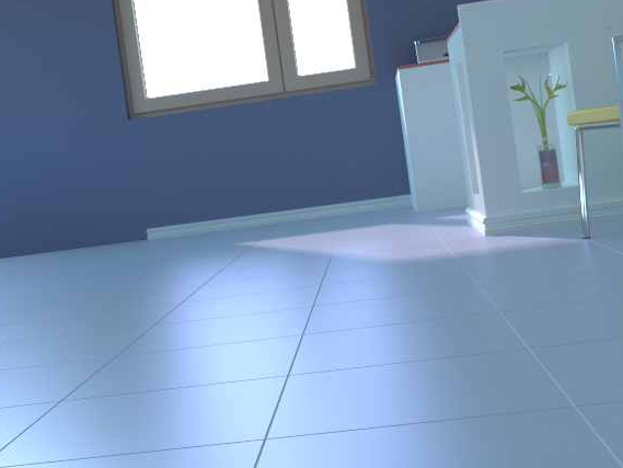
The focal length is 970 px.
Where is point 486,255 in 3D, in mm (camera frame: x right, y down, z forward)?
(504, 62, 2830)

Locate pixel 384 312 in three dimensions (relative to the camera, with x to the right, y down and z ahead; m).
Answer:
(0.16, 0.17, 2.09)

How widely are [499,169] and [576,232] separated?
0.39m

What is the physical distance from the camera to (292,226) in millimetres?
5167

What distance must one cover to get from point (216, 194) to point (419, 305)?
3.63 meters

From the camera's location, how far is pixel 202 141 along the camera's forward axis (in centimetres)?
563

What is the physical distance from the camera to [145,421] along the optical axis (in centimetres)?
143

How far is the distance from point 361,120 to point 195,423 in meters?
4.31

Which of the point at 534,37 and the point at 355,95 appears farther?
the point at 355,95

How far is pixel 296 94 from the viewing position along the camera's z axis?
18.5ft

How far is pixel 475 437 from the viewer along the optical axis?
1155 mm

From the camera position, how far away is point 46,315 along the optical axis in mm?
2807

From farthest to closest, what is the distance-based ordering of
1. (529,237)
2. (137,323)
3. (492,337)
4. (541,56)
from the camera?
(541,56)
(529,237)
(137,323)
(492,337)

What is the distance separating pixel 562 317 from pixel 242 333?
26.0 inches

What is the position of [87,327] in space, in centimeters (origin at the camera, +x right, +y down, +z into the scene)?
(-57, 24, 246)

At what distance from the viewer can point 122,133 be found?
566 centimetres

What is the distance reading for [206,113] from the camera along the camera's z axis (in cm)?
562

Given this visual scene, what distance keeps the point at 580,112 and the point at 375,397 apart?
1719mm

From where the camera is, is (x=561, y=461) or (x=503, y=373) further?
(x=503, y=373)

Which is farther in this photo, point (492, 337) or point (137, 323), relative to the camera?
point (137, 323)

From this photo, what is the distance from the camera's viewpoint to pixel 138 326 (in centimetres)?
236

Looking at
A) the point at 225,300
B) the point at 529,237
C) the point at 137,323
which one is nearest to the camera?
the point at 137,323

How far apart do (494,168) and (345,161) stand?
2.27 m
